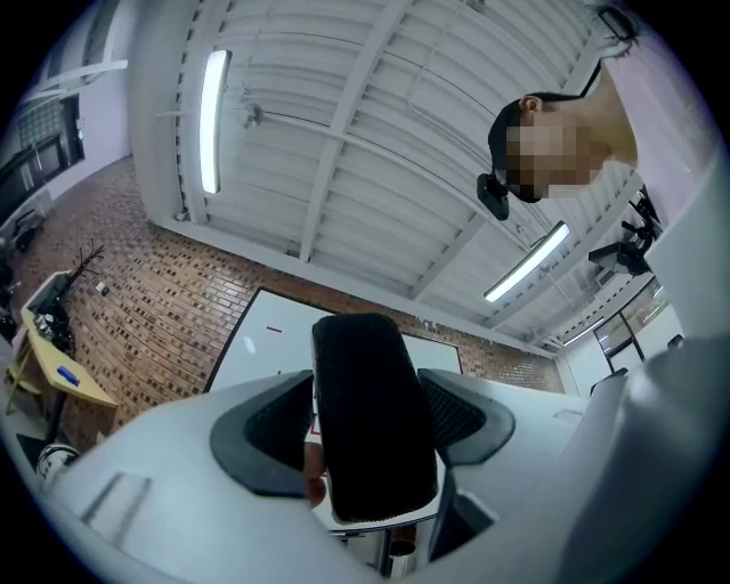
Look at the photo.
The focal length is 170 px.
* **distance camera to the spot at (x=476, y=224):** 1.54 m.
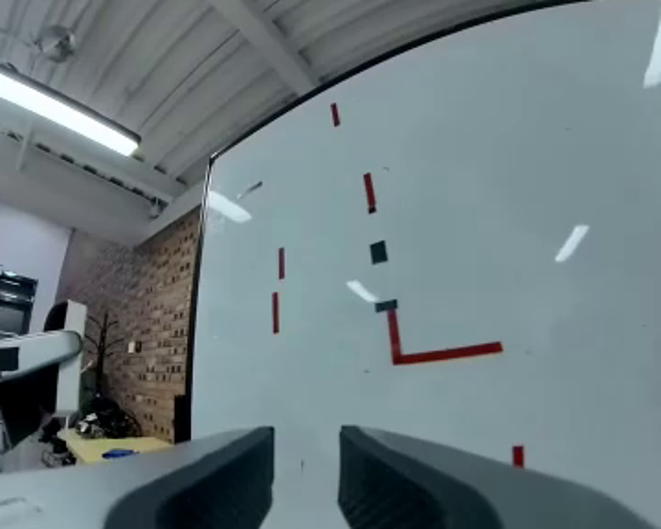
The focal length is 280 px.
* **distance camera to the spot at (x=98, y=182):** 2.06 m.
